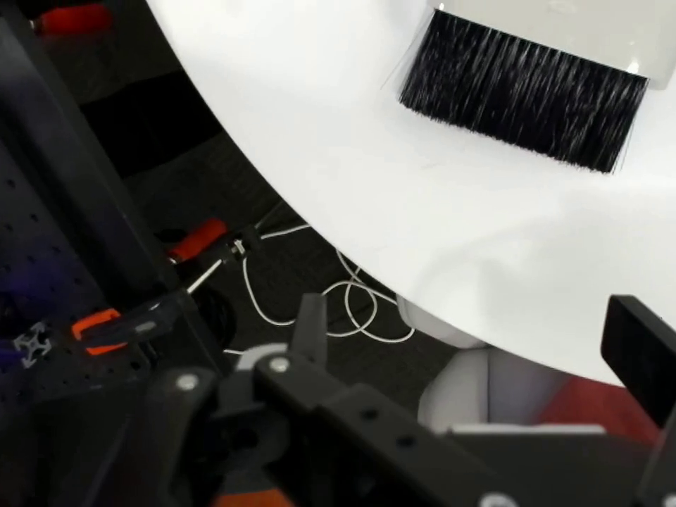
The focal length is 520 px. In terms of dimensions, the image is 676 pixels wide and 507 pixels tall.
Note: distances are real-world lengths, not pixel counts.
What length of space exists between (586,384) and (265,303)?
103.5 cm

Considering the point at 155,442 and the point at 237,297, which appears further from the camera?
the point at 237,297

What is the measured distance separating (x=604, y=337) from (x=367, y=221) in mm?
281

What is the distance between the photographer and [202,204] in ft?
4.831

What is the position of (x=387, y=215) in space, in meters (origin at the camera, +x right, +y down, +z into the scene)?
(0.041, -0.031, 0.419)

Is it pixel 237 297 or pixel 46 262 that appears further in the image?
pixel 237 297

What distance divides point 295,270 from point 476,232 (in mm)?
1093

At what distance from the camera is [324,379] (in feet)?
0.358

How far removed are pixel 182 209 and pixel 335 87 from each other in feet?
3.929

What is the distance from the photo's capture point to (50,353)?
17.34 inches

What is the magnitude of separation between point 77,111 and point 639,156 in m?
0.389

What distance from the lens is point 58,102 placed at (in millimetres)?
348

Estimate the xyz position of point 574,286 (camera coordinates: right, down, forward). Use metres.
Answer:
(0.191, 0.026, 0.408)

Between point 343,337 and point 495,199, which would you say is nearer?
point 495,199

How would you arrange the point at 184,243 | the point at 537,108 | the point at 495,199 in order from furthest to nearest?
the point at 184,243 > the point at 495,199 > the point at 537,108

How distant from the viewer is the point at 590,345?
426mm

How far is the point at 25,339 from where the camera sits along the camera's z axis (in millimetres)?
418

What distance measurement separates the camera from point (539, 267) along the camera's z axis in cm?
40.9

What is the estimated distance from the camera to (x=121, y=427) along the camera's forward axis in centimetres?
46.4

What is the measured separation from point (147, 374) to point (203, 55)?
251mm

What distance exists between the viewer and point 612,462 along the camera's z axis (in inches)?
3.36

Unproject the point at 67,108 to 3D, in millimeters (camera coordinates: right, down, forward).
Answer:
(-179, -96, 354)

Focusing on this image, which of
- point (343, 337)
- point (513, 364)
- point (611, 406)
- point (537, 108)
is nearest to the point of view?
point (537, 108)
